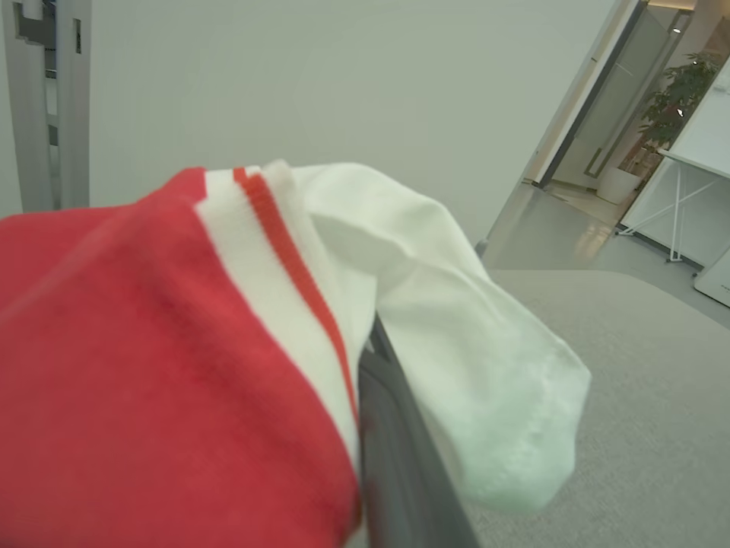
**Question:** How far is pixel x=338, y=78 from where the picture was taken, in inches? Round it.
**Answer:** 23

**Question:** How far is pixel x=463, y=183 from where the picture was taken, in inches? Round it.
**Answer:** 35

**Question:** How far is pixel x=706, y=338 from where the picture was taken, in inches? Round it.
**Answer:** 22

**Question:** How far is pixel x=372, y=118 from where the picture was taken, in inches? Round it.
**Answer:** 26

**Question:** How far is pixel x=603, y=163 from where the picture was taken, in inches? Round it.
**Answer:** 169

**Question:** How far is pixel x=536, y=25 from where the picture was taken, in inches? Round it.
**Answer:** 29

